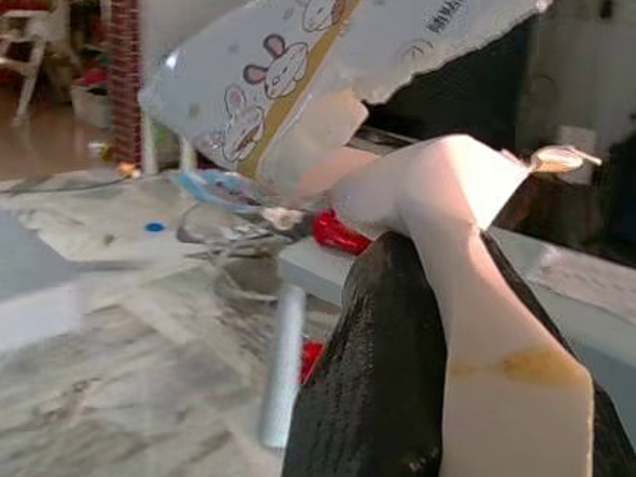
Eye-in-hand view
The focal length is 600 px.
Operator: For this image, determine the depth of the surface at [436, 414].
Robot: 0.065 m
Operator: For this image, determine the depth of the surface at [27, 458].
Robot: 1.251 m
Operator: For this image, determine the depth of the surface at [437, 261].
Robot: 0.068 m
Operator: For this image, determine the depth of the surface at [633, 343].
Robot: 0.929 m
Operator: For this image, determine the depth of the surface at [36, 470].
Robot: 1.226 m
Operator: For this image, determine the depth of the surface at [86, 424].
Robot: 1.349 m
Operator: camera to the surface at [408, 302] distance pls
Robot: 0.067 m
